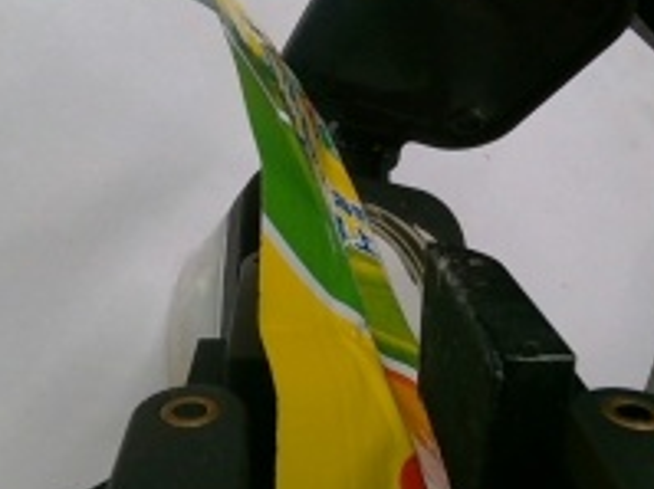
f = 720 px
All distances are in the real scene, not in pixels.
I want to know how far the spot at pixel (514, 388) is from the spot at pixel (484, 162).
It comes to 11.2 inches.
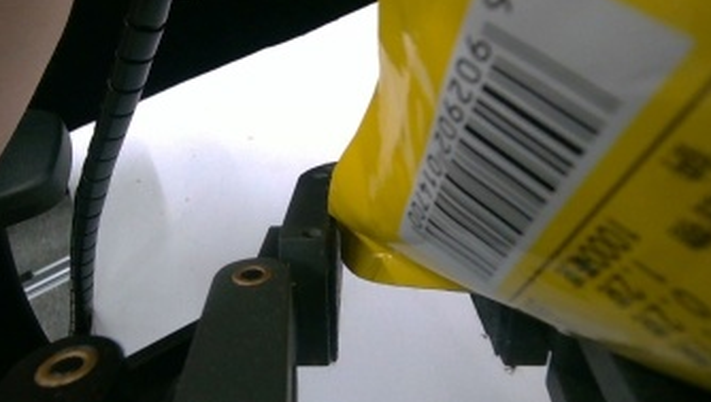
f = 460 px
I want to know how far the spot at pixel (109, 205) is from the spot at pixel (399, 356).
It comes to 8.3 inches.
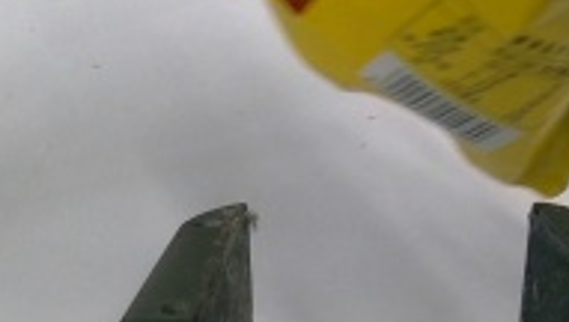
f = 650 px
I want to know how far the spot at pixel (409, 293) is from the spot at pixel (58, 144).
It comes to 6.3 inches.
